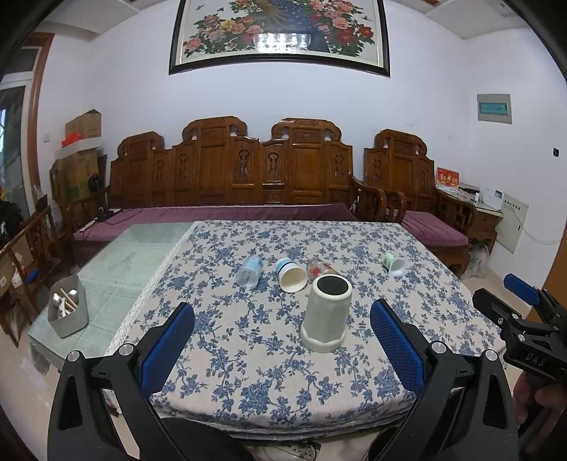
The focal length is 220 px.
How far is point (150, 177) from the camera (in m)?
1.522
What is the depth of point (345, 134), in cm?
149.8
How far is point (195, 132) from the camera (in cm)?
145.7
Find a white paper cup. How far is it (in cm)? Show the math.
Location: (292, 277)
Edges: (278, 278), (305, 270)
Apparent span = √((305 − 278)² + (278 − 270)²) = 28 px
Physical span ≈ 6.9 cm
Distance = focal length × physical span / apparent span = 220 × 6.9 / 28 = 54.2 cm
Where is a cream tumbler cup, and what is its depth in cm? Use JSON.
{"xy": [323, 327], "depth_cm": 35.2}
